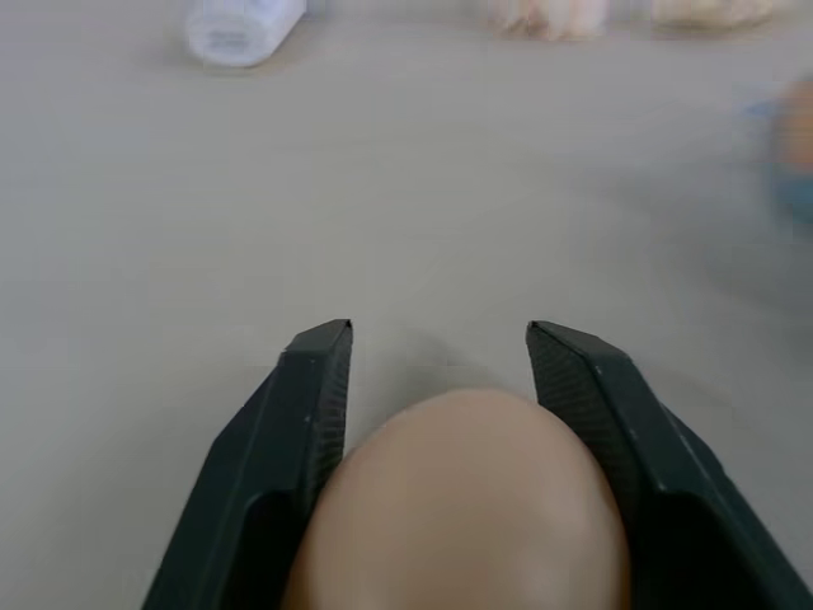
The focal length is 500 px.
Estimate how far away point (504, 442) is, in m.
0.07
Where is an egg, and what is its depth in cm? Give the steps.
Pixel: (473, 505)
Edge pixels: (319, 500), (614, 500)
Size in the image = 614 - 319 = 295 px
Real size ~ 3.8 cm
Distance = focal length * real size / size in the image = 500 * 3.8 / 295 = 6.4 cm
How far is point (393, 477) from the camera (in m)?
0.06
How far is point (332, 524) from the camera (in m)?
0.06
